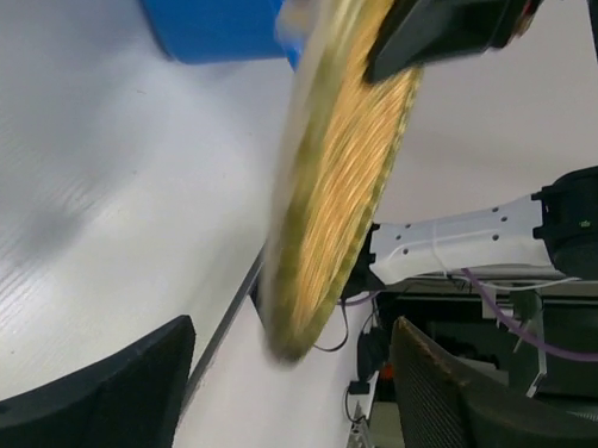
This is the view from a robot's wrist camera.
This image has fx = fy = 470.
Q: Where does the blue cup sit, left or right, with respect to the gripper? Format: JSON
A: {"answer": "left"}
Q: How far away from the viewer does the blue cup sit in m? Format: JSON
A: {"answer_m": 0.384}
